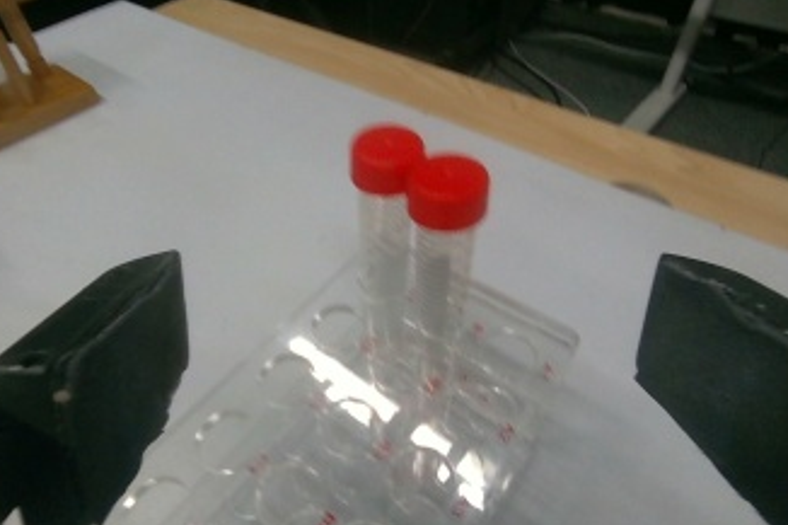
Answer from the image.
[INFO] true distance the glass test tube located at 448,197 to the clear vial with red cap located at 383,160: 23 millimetres
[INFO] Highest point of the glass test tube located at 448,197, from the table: 127 millimetres
